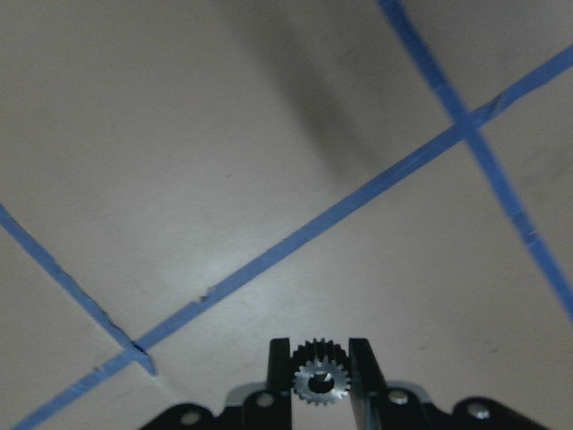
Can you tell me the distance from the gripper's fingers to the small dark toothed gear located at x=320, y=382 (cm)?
Roughly 2.0 centimetres
